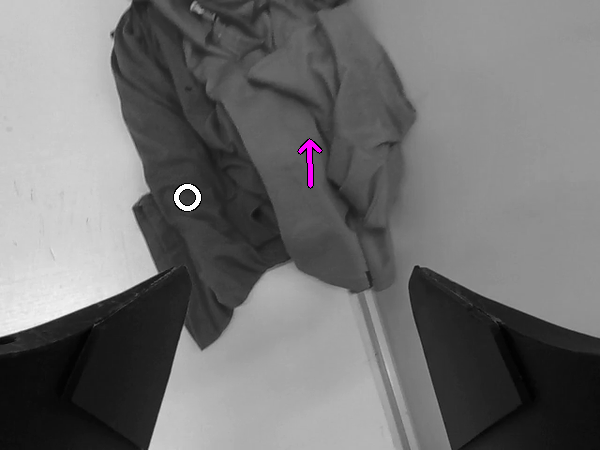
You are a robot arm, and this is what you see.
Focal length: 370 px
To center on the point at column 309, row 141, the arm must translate right.
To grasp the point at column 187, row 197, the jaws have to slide left.
